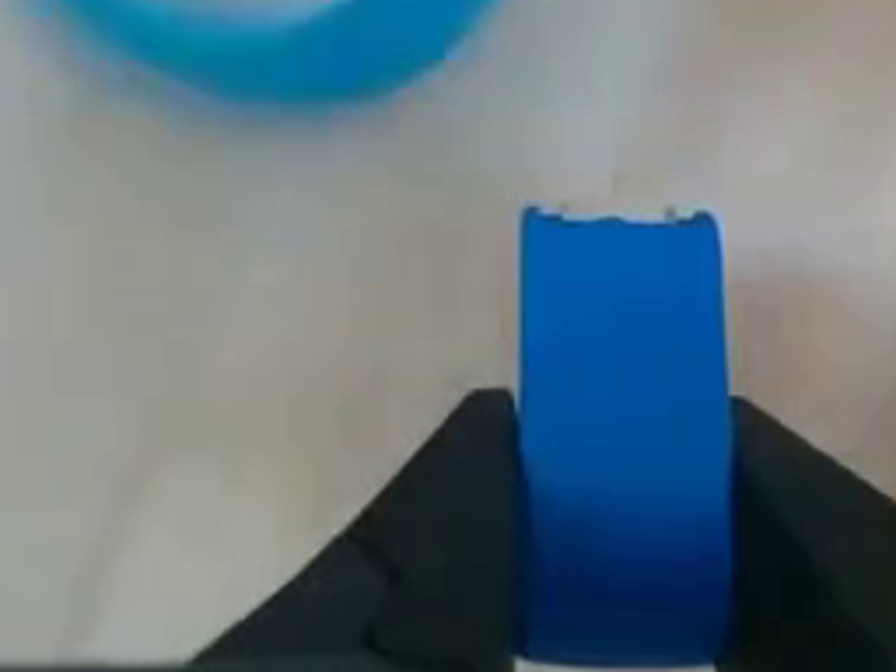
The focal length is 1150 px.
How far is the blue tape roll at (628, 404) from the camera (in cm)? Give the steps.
True size ≈ 3.4 cm
Edge pixels: (626, 222), (626, 666)
Size in the image = 666 − 222 = 444 px
Depth = focal length × true size ÷ size in the image = 1150 × 3.4 ÷ 444 = 8.8 cm
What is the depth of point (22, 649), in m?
0.152
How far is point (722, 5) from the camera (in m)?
0.153
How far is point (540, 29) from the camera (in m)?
0.152
